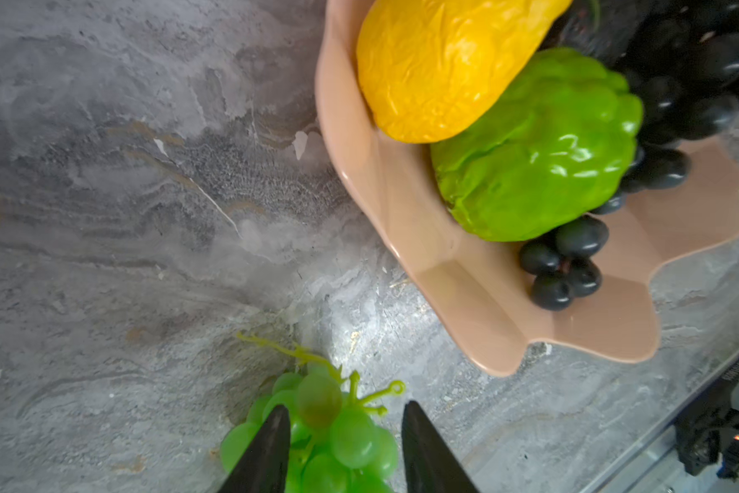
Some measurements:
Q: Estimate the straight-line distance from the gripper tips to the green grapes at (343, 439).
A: Right now, the green grapes at (343, 439) is 0.01m from the gripper tips.
